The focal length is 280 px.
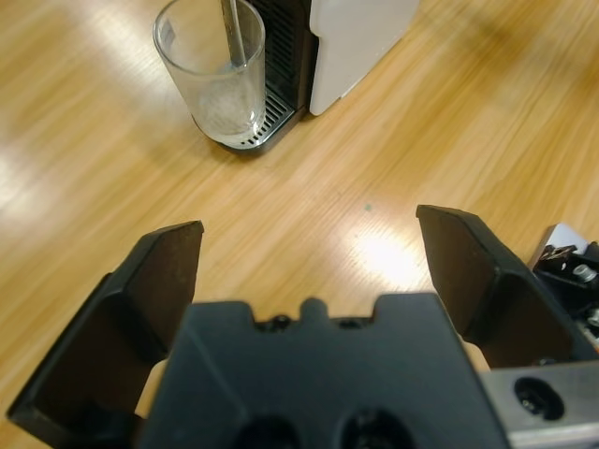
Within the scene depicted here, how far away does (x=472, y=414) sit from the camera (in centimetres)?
4.0

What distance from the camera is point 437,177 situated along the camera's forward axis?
0.996 ft

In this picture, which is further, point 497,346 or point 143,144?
point 143,144

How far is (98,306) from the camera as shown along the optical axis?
0.222 feet

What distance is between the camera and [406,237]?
285mm

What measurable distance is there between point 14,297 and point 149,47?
28.2cm

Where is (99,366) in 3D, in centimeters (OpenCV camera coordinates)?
(-5.0, 3.0, 6.7)

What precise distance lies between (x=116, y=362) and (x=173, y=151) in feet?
0.829

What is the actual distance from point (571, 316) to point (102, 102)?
0.508 metres

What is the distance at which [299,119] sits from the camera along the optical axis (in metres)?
0.294

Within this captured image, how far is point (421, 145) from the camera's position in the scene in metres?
0.310

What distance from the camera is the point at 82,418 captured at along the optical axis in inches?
2.28

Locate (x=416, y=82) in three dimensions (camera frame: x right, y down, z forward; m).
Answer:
(0.132, -0.189, 0.328)

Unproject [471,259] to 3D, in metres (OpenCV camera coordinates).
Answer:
(0.051, 0.005, 0.085)

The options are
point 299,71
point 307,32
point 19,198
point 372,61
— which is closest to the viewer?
point 307,32

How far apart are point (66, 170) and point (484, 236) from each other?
34.0cm

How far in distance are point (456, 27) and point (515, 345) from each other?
17.29 inches

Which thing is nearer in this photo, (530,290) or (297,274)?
(530,290)

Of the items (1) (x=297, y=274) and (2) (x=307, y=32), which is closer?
(2) (x=307, y=32)

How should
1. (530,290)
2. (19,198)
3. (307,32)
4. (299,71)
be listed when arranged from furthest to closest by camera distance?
(19,198) → (299,71) → (307,32) → (530,290)

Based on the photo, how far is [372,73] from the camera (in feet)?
1.063

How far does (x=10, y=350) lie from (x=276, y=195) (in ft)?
0.869

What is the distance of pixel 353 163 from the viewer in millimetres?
297
